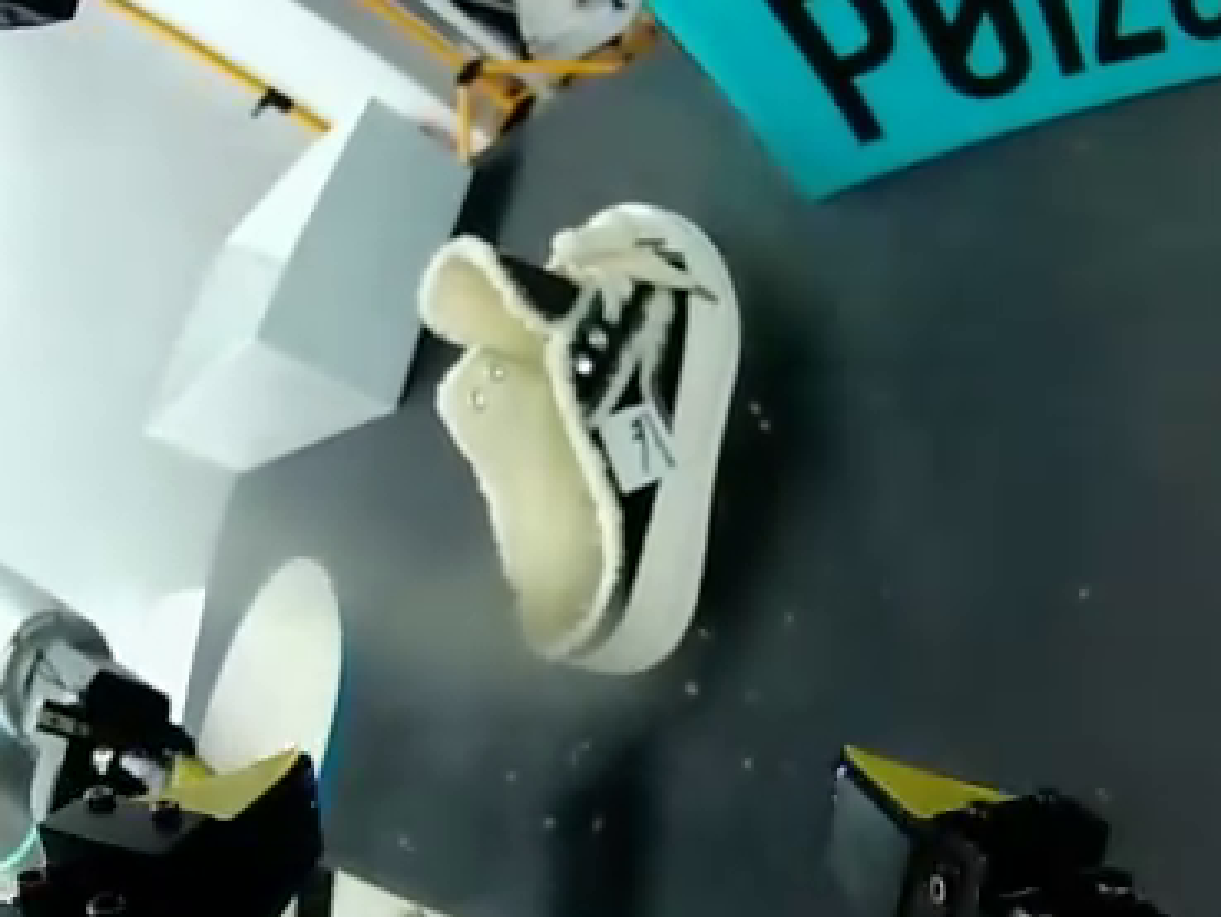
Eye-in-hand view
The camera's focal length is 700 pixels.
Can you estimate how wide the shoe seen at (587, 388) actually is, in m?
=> 0.124
